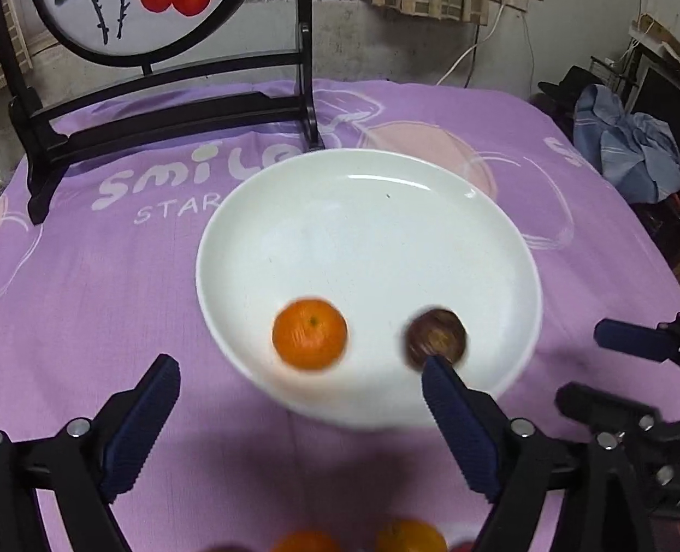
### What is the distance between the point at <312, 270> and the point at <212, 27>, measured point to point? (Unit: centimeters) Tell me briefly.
Around 23.9 cm, point to point.

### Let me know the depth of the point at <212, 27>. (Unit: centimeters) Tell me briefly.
It's 22.6 cm away.

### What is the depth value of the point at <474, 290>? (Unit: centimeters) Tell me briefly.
It's about 25.1 cm away.

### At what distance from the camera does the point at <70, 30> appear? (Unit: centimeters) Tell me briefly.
Depth: 20.1 cm.

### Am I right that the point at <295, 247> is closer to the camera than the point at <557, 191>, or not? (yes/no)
yes

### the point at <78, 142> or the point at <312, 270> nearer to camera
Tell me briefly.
It looks like the point at <312, 270> is nearer.

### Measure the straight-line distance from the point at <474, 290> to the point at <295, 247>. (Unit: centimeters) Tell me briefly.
Somewhere around 14.7 cm.

